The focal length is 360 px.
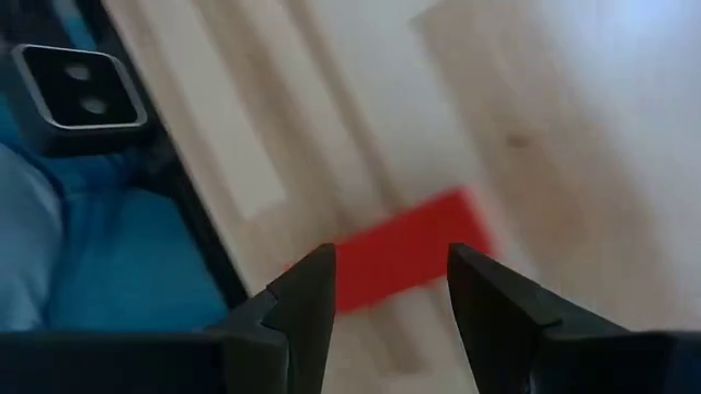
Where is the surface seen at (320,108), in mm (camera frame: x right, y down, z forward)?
(-16, -40, 155)

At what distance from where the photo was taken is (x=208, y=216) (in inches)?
7.78

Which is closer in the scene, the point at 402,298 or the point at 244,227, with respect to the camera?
the point at 402,298

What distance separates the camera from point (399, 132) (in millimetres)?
143

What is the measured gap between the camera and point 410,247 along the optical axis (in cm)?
14.3

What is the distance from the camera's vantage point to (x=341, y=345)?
17.9 cm

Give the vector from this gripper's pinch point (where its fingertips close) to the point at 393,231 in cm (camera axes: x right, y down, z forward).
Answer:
(0.5, -0.6, 3.6)

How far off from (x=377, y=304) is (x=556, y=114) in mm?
108

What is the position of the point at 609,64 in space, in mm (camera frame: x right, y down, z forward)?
(80, -43, 110)

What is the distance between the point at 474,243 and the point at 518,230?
0.017 metres

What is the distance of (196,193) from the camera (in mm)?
198

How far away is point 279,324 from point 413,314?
11.0cm

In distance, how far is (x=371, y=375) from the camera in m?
0.176

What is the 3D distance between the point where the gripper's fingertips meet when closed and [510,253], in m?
0.055

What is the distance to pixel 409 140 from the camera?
0.142m

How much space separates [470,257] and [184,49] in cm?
17.3

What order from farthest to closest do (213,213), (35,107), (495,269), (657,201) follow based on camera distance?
1. (213,213)
2. (35,107)
3. (657,201)
4. (495,269)

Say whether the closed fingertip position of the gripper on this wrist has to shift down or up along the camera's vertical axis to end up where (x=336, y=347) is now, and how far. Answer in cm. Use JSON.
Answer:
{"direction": "down", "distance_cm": 5.7}

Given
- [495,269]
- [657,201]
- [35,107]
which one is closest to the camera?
[495,269]

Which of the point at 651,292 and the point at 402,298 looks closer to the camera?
the point at 651,292

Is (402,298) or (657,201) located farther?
(402,298)

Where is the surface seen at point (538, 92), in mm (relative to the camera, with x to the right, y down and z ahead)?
(62, -37, 120)

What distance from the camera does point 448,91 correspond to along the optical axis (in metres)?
0.132

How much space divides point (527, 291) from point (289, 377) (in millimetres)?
49

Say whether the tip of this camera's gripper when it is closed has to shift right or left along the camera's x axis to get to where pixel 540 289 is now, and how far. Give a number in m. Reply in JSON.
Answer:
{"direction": "right", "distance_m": 0.028}

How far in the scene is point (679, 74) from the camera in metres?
0.104

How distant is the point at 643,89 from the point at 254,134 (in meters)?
0.152
